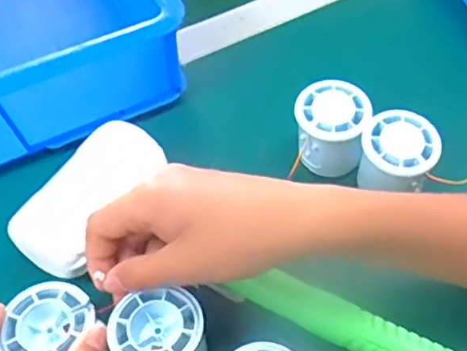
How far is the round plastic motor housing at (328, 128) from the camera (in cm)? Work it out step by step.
Endpoints: (333, 79), (333, 178)
Real size ≈ 7.8 cm
Size in pixels = 178 − 79 = 99 px
Focal length ≈ 610 px
Depth = focal length × real size ÷ size in pixels = 610 × 7.8 ÷ 99 = 48.1 cm
